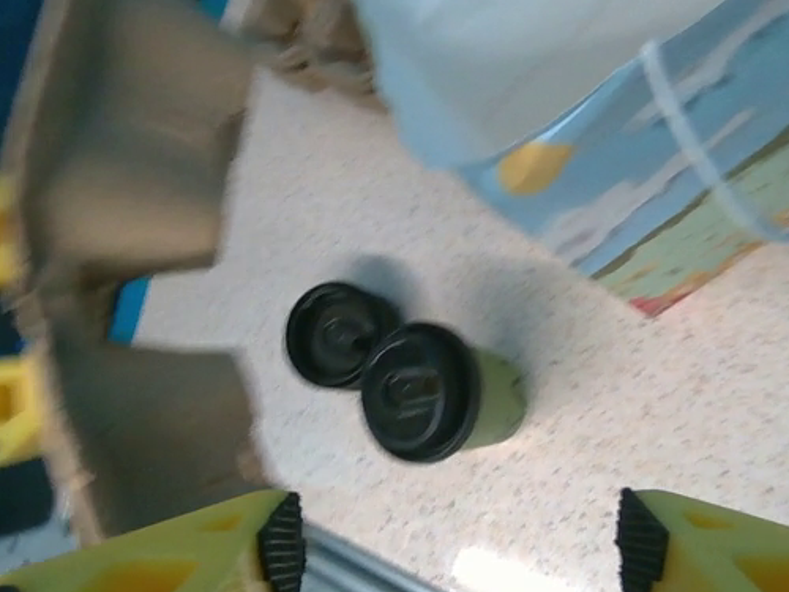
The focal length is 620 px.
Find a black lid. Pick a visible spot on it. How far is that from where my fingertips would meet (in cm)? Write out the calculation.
Where the fingertips would meet: pixel (459, 520), depth ~ 9.3 cm
Black lid: pixel (422, 374), depth ~ 37.5 cm
Ahead = object depth - fingertip depth = 37.5 - 9.3 = 28.2 cm
Right of the fingertips ~ -1.9 cm
Down from the fingertips ~ 1.6 cm
Total distance = sqrt(ahead**2 + right**2 + down**2) = sqrt(28.2**2 + (-1.9)**2 + 1.6**2) = 28.3 cm
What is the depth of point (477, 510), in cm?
46.9
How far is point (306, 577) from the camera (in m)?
0.545
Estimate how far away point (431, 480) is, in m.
0.496
